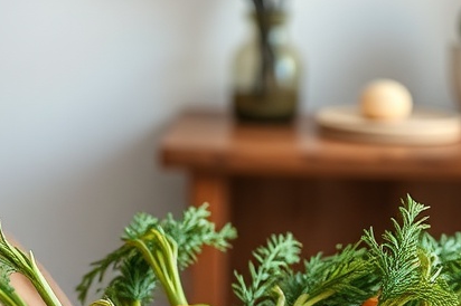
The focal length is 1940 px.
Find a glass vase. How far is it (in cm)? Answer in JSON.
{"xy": [266, 72], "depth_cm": 305.9}
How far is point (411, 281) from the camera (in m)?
1.285
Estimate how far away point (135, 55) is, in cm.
327.6
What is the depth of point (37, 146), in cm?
332.3
